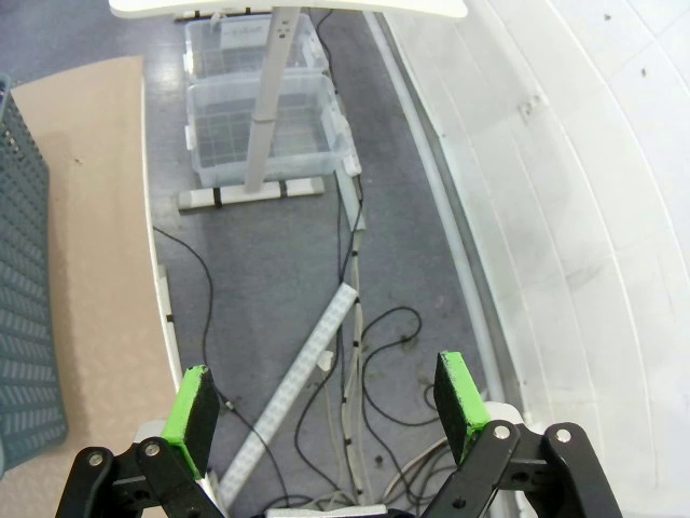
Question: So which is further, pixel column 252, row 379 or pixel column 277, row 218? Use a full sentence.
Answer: Of the two, pixel column 252, row 379 and pixel column 277, row 218, the farther is pixel column 277, row 218.

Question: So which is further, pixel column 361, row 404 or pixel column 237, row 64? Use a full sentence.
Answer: Of the two, pixel column 361, row 404 and pixel column 237, row 64, the farther is pixel column 237, row 64.

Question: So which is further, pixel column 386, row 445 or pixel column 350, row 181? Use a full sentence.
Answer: Of the two, pixel column 386, row 445 and pixel column 350, row 181, the farther is pixel column 350, row 181.

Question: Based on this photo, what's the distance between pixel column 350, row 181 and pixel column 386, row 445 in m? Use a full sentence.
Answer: The distance from pixel column 350, row 181 to pixel column 386, row 445 is 0.918 meters.

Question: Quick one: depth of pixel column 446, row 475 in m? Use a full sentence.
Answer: The distance between the lens and pixel column 446, row 475 is 1.199 meters.

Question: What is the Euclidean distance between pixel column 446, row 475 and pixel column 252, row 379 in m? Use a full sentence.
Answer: distance from pixel column 446, row 475 to pixel column 252, row 379 is roughly 0.740 meters

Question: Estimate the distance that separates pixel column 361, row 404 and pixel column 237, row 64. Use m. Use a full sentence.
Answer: In the real scene, pixel column 361, row 404 and pixel column 237, row 64 are separated by 1.364 meters, point to point.

